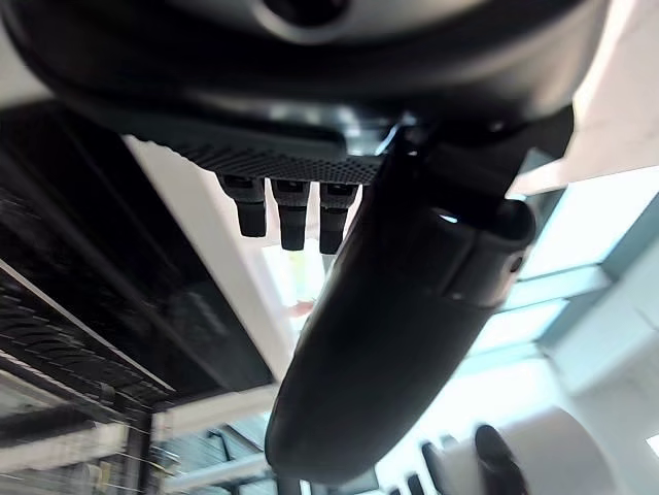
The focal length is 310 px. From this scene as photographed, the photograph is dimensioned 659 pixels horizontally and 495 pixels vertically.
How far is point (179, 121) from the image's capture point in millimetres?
53

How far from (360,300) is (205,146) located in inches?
1.73

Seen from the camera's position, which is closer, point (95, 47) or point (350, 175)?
point (95, 47)

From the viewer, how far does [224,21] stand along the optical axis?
4.0cm

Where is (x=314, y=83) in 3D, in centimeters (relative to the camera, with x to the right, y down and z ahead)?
(-0.4, -2.6, 4.6)

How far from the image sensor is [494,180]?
0.171 ft

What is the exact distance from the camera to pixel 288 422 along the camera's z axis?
0.088 metres

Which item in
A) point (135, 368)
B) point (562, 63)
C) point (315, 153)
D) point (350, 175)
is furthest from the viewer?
point (135, 368)

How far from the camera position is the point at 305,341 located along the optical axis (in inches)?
3.02

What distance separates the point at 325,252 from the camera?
0.542 ft

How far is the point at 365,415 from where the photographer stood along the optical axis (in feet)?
0.244

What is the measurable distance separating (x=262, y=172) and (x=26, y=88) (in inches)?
9.28

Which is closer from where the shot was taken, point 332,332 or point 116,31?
point 116,31

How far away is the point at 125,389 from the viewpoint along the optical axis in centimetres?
58.5

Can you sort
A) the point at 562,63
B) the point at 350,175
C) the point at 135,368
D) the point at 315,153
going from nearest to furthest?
the point at 562,63
the point at 315,153
the point at 350,175
the point at 135,368

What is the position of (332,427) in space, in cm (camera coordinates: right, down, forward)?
(-0.3, 4.3, 8.0)

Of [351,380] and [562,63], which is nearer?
[562,63]

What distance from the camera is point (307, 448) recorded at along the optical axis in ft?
0.286

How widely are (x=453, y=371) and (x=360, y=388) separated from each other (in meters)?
0.021

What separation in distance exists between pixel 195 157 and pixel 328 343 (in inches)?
2.06

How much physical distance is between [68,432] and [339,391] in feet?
2.998

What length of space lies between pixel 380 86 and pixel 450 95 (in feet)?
0.034

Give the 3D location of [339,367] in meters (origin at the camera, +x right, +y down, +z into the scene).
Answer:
(-0.001, 0.024, 0.069)
